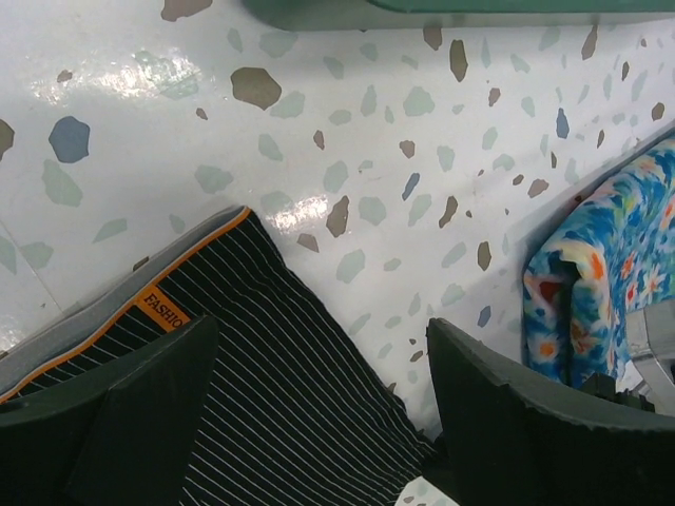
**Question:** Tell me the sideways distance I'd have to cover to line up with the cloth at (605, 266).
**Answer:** right by 17.7 centimetres

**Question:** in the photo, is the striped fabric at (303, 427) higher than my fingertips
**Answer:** no

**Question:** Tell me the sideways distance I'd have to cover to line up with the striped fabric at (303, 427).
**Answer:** left by 1.4 centimetres

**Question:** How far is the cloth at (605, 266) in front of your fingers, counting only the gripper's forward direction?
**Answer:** 8.8 centimetres

